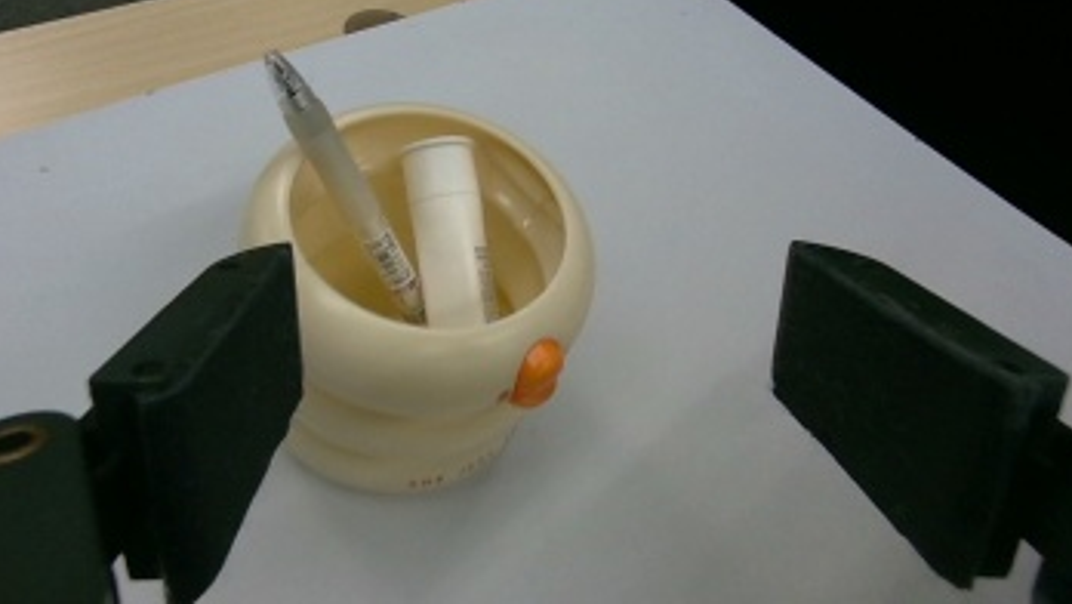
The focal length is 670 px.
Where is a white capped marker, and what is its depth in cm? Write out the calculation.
Position in the image: (448, 226)
Opposite edges: (416, 237), (483, 227)
Span in the image = √((483 - 416)² + (237 - 227)²) = 68 px
Real span ≈ 2.1 cm
Distance from the camera = focal length · real span / span in the image = 670 · 2.1 / 68 = 20.7 cm
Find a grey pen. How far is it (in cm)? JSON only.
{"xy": [337, 174], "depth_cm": 18.8}
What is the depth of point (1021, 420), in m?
0.06
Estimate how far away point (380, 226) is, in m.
0.20
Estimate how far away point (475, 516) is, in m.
0.23
